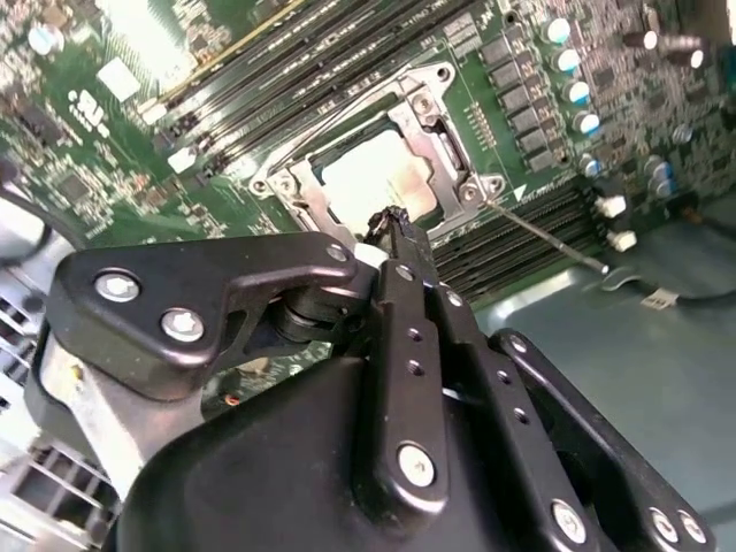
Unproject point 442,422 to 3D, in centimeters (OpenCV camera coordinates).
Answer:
(1.2, 2.5, 7.5)

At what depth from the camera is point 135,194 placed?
0.699ft

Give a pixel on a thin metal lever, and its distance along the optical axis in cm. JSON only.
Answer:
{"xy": [541, 234], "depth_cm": 22.7}

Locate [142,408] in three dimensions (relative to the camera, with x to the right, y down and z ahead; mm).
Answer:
(-35, 21, 70)

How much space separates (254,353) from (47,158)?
16.8 cm

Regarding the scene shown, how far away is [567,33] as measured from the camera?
0.570 ft

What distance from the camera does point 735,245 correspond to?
0.640 ft

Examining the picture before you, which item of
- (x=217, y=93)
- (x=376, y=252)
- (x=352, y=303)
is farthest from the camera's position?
(x=217, y=93)

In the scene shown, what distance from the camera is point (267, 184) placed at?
0.691 feet

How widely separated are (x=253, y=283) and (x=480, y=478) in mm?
55

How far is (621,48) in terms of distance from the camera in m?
0.18

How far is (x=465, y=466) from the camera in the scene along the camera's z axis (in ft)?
0.26

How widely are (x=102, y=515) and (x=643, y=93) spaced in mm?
334

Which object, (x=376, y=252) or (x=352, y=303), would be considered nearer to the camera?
(x=352, y=303)

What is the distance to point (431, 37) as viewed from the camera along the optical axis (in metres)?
0.18

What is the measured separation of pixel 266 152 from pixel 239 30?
4.9cm

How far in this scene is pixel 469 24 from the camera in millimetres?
179

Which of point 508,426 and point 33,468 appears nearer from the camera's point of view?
point 508,426
